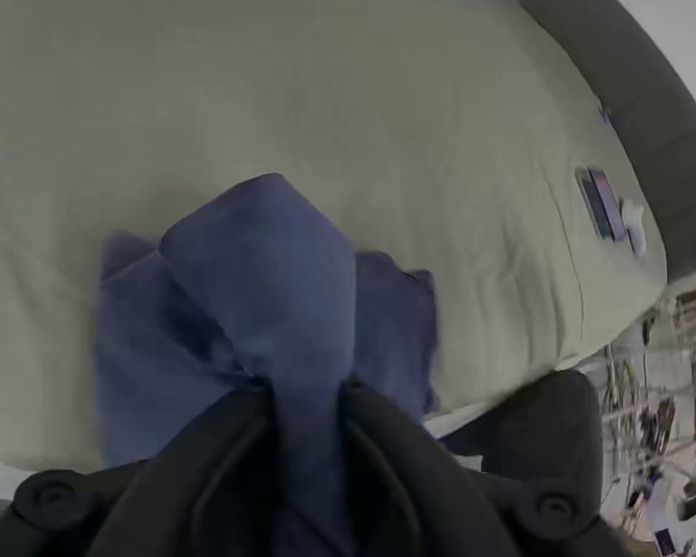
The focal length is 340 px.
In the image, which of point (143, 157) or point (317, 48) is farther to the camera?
point (317, 48)

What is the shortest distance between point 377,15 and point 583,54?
799mm

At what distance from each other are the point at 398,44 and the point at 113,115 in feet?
1.335

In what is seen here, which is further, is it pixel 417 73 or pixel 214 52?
pixel 417 73

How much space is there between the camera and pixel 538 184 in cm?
47.1

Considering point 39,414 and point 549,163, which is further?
point 549,163

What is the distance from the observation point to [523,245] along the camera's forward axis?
1.352ft

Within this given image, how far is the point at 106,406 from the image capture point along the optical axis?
0.575 feet

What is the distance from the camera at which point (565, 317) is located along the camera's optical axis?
1.400ft

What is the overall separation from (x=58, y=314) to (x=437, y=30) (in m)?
0.685

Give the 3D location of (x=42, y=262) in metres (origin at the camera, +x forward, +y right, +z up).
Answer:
(0.181, -0.222, 0.002)

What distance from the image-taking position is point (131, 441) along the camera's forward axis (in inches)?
6.69

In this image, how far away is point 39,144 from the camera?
189 millimetres

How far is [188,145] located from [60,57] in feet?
0.622

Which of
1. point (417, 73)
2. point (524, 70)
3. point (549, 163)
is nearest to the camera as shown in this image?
point (417, 73)

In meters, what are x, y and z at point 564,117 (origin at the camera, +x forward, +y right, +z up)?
(0.610, 0.500, 0.336)

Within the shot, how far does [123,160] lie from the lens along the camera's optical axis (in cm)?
22.2

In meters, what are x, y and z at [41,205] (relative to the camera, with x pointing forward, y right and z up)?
(0.185, -0.235, 0.047)

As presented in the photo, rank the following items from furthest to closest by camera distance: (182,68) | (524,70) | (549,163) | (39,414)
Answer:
(524,70)
(549,163)
(182,68)
(39,414)

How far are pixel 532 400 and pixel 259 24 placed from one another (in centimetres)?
58.4

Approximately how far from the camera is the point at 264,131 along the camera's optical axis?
0.285 meters

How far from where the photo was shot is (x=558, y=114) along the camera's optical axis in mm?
599

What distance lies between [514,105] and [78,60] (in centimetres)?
65.8
